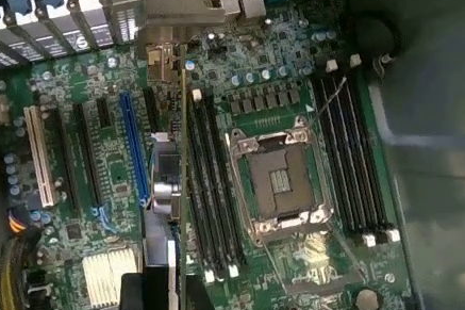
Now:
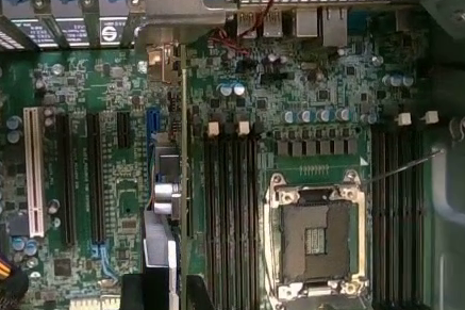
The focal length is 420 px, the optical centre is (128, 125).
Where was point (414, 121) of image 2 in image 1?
[341, 66]
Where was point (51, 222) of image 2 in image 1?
[59, 196]
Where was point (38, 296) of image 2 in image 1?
[59, 258]
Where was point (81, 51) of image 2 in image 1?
[62, 59]
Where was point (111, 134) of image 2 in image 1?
[95, 119]
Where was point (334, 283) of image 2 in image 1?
[304, 215]
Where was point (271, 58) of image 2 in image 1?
[211, 36]
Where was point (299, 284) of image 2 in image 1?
[273, 219]
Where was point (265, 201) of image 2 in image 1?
[230, 154]
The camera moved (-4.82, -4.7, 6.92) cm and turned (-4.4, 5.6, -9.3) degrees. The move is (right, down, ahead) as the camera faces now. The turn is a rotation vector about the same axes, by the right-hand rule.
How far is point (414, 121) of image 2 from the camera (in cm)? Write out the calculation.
Same point in image 1: (341, 66)
Lens distortion: small
Without the rotation = (341, 66) rotated by (4.4, -5.6, 9.3) degrees = (303, 67)
Parallax in x = 303 - 414 = -111 px
Pixels from centre = 303 - 128 = 175 px
Depth = (focal length × move right - pixels from centre × move ahead) / parallax = (420 × (-4.82) - 175 × 6.92) / (-111) = (-2024.4 - 1211) / (-111) = -3235.4 / (-111) = 29.1 cm
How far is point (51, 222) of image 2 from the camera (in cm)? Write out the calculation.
Same point in image 1: (59, 196)
Lens distortion: small
Without the rotation = (59, 196) rotated by (4.4, -5.6, 9.3) degrees = (9, 149)
Parallax in y = 149 - 222 = -73 px
Pixels from centre = 149 - 125 = 24 px
Depth = (focal length × move down - pixels from centre × move ahead) / parallax = (420 × (-4.7) - 24 × 6.92) / (-73) = (-1974 - 166.08) / (-73) = -2140.08 / (-73) = 29.3 cm
